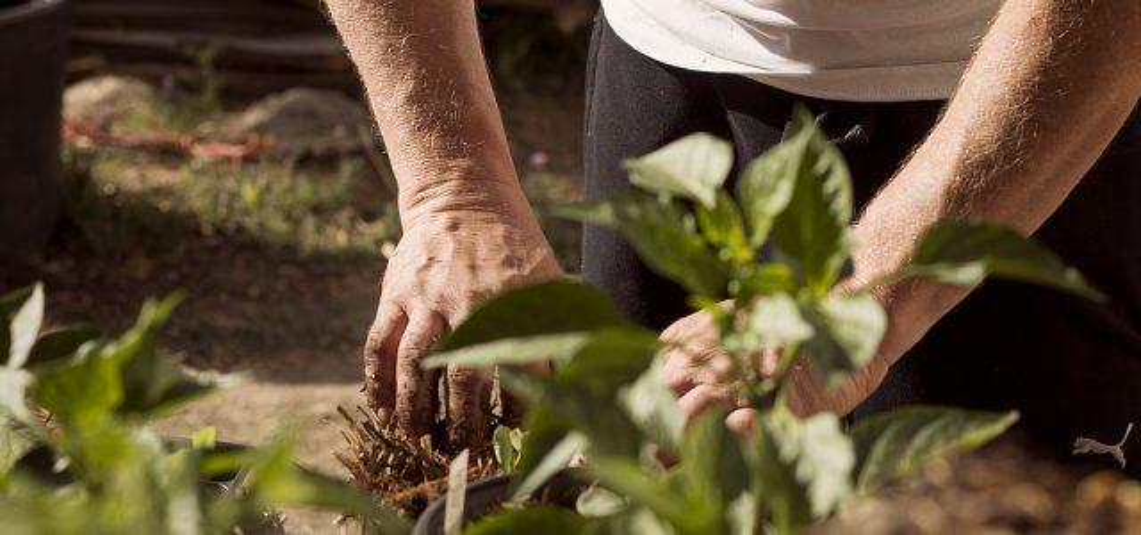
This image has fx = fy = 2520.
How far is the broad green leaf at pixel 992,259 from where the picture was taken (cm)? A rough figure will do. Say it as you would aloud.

Ninety-four centimetres.

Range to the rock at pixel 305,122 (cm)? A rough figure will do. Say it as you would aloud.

Three hundred fifty-six centimetres.

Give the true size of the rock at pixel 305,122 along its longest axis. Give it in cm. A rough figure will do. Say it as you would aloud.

Twenty centimetres.

